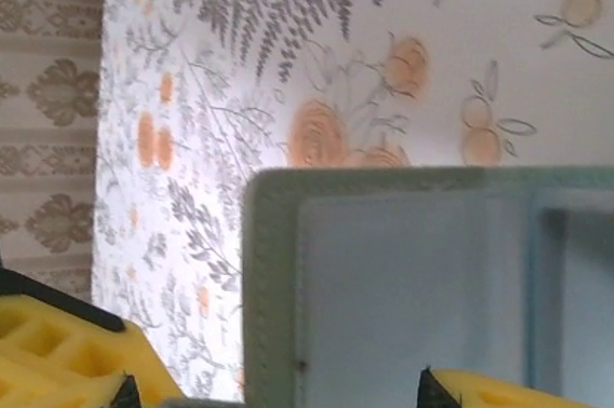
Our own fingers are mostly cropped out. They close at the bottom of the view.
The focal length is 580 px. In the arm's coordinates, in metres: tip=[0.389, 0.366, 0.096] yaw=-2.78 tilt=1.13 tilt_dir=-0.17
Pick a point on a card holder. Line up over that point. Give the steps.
Card holder: pixel (586, 286)
Where the gripper would land: (280, 398)
Gap right in the image ≈ 0.006 m
Gap up in the image ≈ 0.013 m
Image right, in the arm's axes = (cos(yaw), sin(yaw)) = (cos(-2.78), sin(-2.78)) = (-0.935, -0.354)
Image up, in the arm's axes = (-sin(yaw), cos(yaw)) = (0.354, -0.935)
Move = gap right × image right + gap up × image up = 0.006 × (-0.935, -0.354) + 0.013 × (0.354, -0.935) = (-0.001, -0.014) m
Target = tip + move = (0.389, 0.366) + (-0.001, -0.014) = (0.388, 0.352) m
Length of the move = √((-0.001)² + (-0.014)²) = 0.014 m
Lined up before the move (within 0.02 m)? 0.014 < 0.02, so yes
